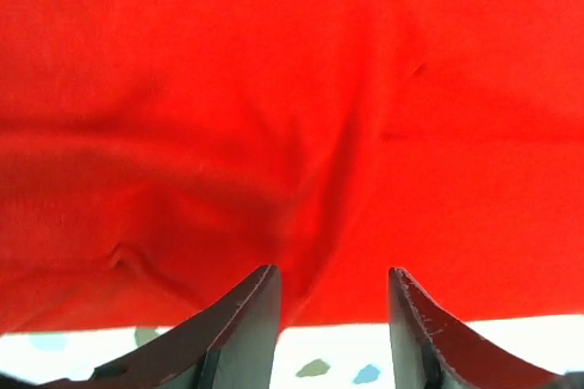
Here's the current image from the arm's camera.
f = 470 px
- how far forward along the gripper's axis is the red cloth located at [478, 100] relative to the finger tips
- 11.0 centimetres.
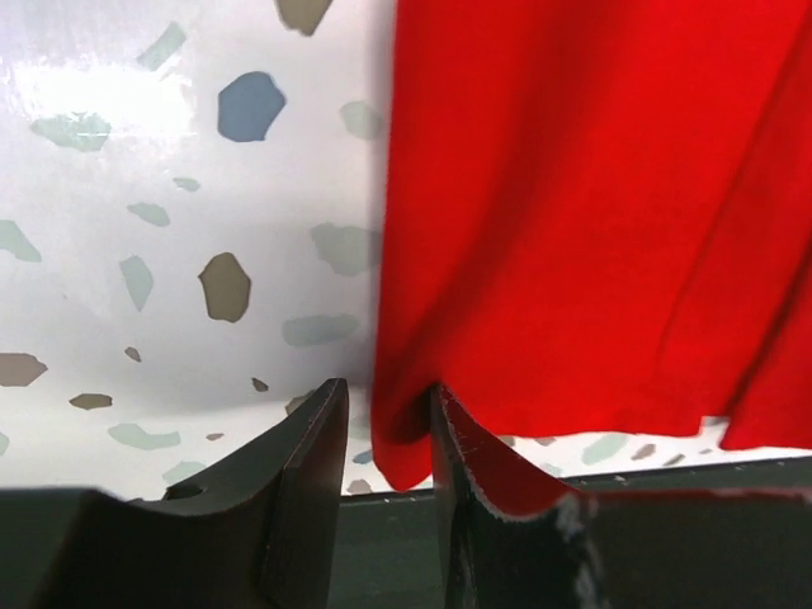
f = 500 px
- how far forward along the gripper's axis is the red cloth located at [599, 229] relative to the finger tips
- 2.5 centimetres.
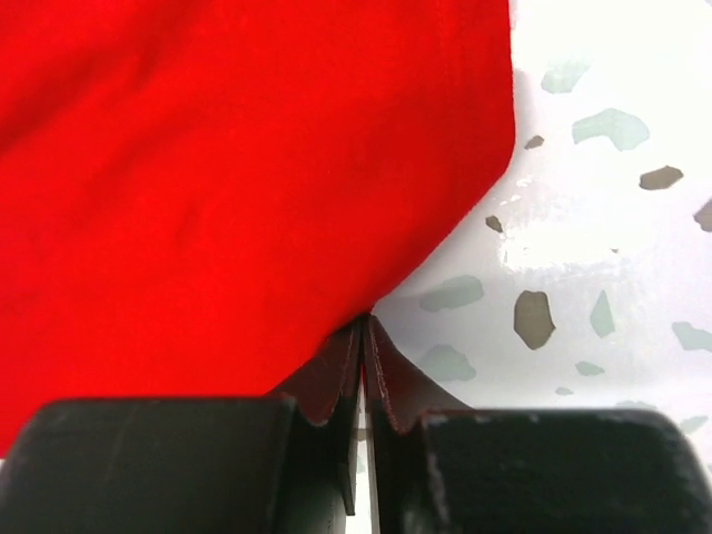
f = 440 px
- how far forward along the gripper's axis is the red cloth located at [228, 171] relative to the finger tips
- 3.7 centimetres.
